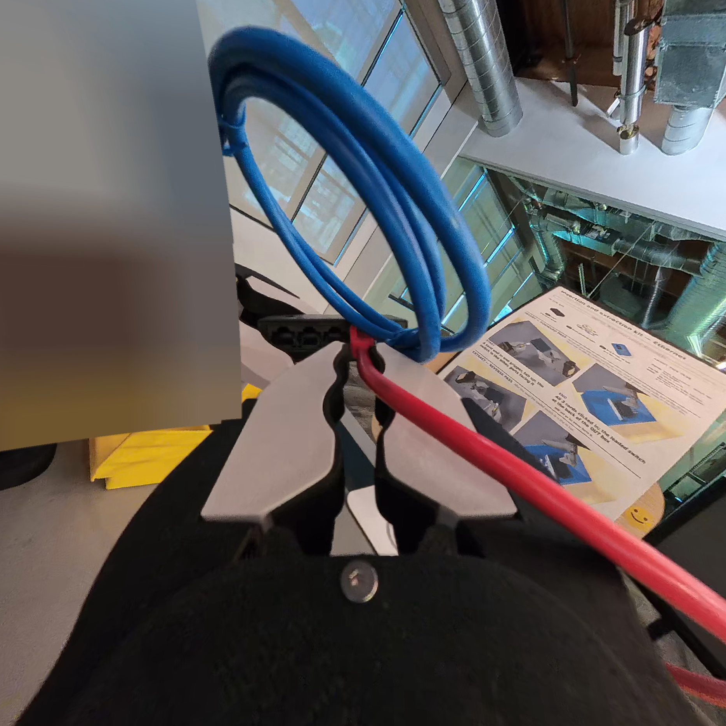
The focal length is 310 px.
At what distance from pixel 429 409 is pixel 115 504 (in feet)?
1.33

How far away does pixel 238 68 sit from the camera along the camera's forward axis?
0.07 metres

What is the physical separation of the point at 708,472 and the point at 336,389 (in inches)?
234.75

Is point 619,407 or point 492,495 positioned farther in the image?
point 619,407

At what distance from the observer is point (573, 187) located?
2.55 metres

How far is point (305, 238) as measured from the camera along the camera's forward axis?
324.8 cm

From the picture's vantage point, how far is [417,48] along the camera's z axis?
275.6cm

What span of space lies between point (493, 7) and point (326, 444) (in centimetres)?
330.9

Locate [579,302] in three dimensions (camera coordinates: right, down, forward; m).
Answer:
(0.381, -0.106, 0.551)

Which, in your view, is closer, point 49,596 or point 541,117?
point 49,596

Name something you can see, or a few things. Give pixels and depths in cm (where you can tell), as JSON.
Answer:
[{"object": "switch", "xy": [301, 333], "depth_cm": 18.5}, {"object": "coiled blue cord", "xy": [354, 192]}]

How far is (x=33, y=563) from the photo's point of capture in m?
0.26

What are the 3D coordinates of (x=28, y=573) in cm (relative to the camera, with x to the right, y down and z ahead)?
(-27.6, 17.3, 25.7)

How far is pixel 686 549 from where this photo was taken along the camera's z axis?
68.6cm

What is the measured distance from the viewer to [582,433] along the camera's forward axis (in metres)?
0.41

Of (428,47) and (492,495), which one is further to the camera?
(428,47)

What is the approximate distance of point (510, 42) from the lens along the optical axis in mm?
2798

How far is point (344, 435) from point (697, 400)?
1.908 feet
